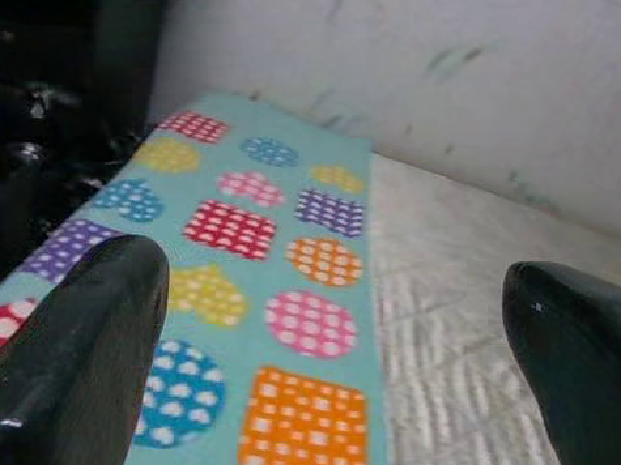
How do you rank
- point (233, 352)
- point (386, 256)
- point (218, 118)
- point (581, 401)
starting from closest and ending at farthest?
point (581, 401) < point (233, 352) < point (386, 256) < point (218, 118)

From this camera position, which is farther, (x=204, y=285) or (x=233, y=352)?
(x=204, y=285)

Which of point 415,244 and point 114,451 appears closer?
point 114,451

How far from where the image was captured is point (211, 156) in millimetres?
1042

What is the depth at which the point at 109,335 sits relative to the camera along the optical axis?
7.0cm

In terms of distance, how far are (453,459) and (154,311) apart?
0.598 m

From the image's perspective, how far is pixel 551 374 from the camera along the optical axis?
86mm

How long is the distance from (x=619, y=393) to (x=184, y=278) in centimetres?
68.0

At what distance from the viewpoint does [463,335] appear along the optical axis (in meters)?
0.820

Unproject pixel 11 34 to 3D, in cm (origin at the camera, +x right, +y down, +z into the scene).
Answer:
(-55.9, -37.0, 99.0)

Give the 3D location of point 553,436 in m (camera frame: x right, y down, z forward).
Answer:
(0.039, 0.033, 0.085)

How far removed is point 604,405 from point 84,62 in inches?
43.83

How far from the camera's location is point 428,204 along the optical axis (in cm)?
120.9

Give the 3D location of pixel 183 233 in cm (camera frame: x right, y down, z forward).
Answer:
(-19.1, 0.1, 80.1)

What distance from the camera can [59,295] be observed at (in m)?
0.074

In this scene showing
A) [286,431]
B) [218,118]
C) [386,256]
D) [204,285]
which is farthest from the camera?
[218,118]

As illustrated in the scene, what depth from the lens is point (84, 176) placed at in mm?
949

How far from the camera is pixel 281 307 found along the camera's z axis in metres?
0.728

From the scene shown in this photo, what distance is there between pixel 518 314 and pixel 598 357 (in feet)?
0.082

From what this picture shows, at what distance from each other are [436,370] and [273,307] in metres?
0.238

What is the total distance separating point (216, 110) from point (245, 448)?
2.931ft

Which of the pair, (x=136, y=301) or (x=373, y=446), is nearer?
(x=136, y=301)

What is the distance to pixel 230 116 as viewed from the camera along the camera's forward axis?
124.4 centimetres
